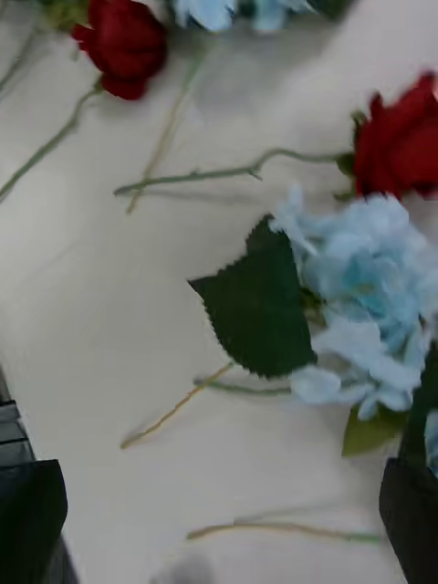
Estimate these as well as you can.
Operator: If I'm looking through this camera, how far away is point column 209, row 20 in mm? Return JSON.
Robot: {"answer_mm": 284}
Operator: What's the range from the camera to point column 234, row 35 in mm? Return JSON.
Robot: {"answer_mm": 349}
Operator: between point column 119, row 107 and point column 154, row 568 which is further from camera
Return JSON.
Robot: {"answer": "point column 119, row 107"}
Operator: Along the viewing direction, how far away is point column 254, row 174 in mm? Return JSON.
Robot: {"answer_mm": 326}
